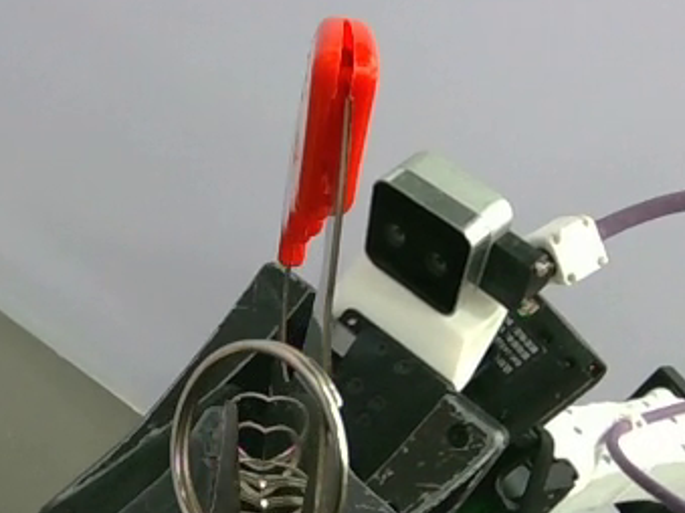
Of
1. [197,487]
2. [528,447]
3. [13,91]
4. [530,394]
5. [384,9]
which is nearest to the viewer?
[197,487]

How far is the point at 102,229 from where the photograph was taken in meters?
0.80

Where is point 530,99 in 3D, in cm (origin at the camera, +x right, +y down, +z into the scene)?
(16.2, -13.5, 72.3)

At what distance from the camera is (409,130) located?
740 millimetres

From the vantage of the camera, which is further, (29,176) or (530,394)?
(29,176)

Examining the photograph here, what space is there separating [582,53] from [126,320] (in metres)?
0.51

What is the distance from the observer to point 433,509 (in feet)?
0.77

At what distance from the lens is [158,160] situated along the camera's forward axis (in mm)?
768

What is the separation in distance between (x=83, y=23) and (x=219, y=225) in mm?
226

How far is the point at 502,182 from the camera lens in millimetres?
748

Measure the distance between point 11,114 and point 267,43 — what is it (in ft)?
0.88

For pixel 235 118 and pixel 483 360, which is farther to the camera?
pixel 235 118

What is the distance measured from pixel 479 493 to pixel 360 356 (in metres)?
0.13

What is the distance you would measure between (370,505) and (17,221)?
0.79 meters

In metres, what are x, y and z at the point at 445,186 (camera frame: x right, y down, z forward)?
(0.033, -0.022, 0.265)

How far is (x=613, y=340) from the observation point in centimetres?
79.5

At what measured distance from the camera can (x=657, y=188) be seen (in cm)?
73.7

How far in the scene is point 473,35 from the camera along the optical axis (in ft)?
2.33

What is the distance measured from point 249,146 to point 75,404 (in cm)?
30.0

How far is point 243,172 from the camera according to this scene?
2.506 ft

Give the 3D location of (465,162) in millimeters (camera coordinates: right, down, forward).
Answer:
(110, -84, 744)

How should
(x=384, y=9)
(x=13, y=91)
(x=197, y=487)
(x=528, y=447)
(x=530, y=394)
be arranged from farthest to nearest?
(x=13, y=91), (x=384, y=9), (x=528, y=447), (x=530, y=394), (x=197, y=487)
